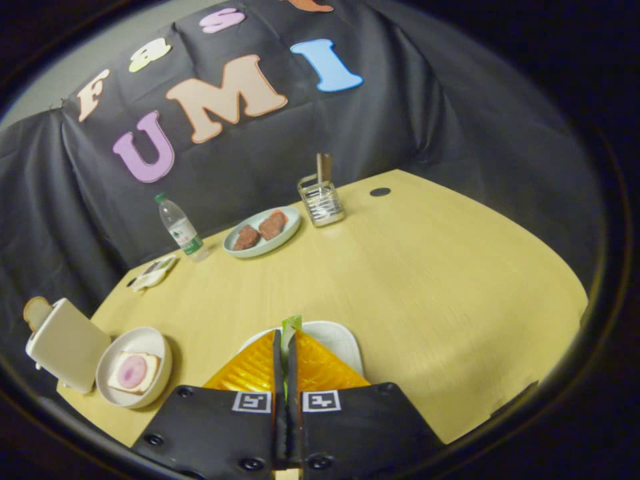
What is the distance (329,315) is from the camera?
0.273 meters

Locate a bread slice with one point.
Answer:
(34, 311)

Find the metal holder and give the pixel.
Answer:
[321, 199]

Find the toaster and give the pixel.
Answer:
[69, 343]

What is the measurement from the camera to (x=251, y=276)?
16.39 inches

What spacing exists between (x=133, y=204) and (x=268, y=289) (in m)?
0.883

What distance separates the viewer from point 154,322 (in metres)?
0.347

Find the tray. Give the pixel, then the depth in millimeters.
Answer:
(337,338), 222 millimeters

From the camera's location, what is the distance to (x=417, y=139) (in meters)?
0.693

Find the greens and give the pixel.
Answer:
[291,327]

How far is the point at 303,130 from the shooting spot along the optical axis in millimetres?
692

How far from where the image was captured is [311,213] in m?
0.503

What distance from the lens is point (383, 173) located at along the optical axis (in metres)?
0.753

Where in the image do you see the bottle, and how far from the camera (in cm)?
(180, 226), 50.6 cm

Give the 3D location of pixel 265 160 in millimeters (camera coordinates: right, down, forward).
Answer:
(-192, -338, 736)

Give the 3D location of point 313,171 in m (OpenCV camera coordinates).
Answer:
(-0.020, -0.293, 0.775)

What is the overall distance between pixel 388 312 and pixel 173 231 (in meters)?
0.561

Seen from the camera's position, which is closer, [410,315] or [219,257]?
[410,315]

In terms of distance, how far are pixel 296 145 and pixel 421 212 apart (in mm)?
527

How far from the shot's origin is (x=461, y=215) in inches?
14.29

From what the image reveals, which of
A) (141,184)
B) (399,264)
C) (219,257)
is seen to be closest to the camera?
(399,264)

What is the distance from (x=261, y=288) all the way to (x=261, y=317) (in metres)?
0.080

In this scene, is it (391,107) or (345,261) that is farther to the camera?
(391,107)
